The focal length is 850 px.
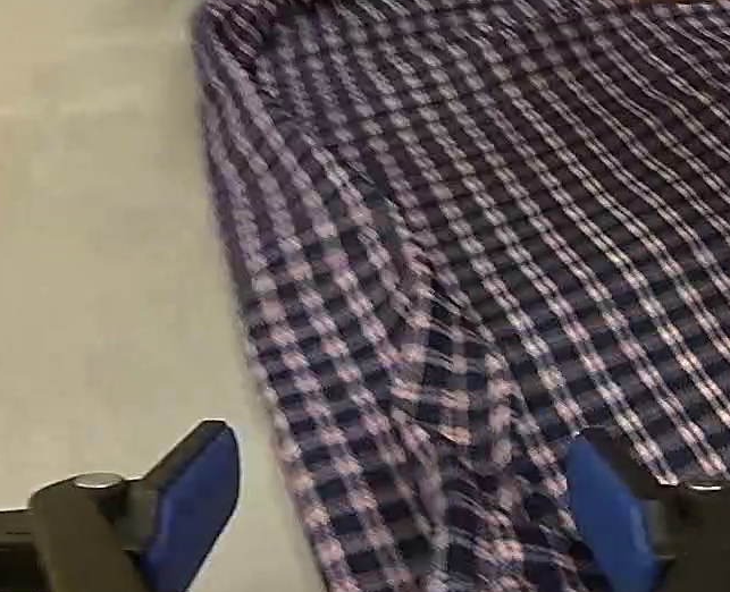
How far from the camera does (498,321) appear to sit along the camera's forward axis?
9.07 inches

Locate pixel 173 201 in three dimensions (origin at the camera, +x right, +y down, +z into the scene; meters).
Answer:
(-0.071, -0.034, 0.310)

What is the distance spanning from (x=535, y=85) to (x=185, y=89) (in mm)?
163

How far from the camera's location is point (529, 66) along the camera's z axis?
1.104 feet

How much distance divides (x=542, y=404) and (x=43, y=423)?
13.8 centimetres

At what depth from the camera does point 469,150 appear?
30.0 cm

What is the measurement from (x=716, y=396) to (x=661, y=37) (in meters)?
0.196

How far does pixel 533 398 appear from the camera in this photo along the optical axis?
0.209 m

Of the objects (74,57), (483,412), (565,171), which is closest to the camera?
(483,412)

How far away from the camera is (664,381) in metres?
0.202

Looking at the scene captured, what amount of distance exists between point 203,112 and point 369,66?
0.074 m

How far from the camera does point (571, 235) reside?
0.253 metres

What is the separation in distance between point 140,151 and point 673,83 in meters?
0.217

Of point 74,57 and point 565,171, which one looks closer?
point 565,171

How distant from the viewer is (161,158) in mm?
336

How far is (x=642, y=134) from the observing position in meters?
0.290

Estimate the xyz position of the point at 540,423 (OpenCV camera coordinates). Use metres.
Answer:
(0.042, 0.031, 0.202)

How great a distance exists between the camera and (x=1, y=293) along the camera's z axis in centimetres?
28.4

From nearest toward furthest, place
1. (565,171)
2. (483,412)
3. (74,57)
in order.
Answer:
(483,412) < (565,171) < (74,57)

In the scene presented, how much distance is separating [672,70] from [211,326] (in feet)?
0.670

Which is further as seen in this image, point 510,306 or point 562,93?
point 562,93

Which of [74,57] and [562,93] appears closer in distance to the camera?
[562,93]

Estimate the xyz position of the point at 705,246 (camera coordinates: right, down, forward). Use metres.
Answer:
(0.099, -0.014, 0.235)
